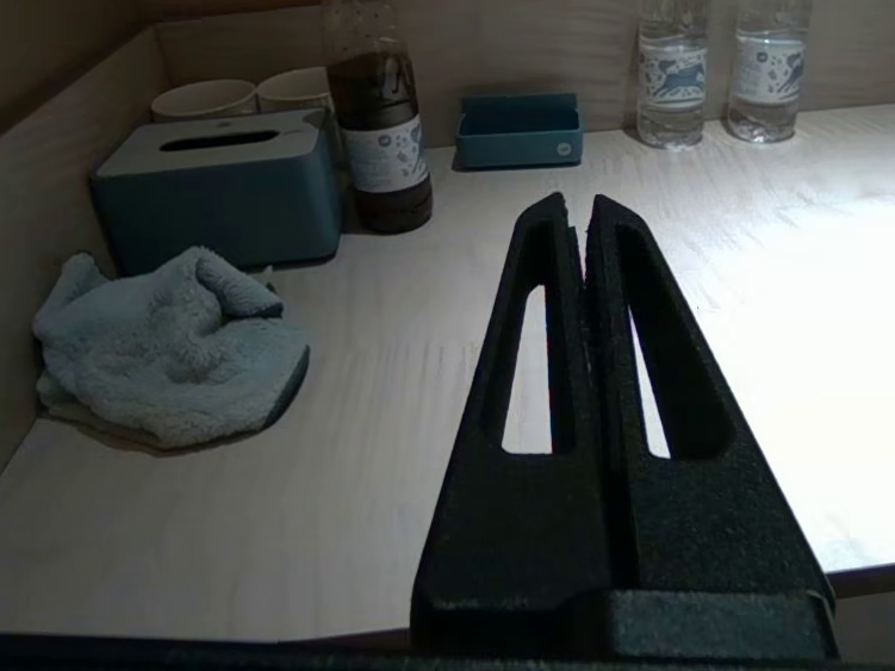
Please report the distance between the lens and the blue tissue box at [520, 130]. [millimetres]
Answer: I'd estimate 730 mm.
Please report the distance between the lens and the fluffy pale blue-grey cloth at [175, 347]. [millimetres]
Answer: I'd estimate 451 mm.
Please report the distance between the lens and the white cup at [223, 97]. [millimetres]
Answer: I'd estimate 679 mm.
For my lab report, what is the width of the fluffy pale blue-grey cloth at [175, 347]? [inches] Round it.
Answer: Maybe 6 in.
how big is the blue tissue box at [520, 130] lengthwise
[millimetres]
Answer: Best guess, 118 mm.
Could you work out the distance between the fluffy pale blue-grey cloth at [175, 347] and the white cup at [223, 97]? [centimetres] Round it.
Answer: approx 30 cm
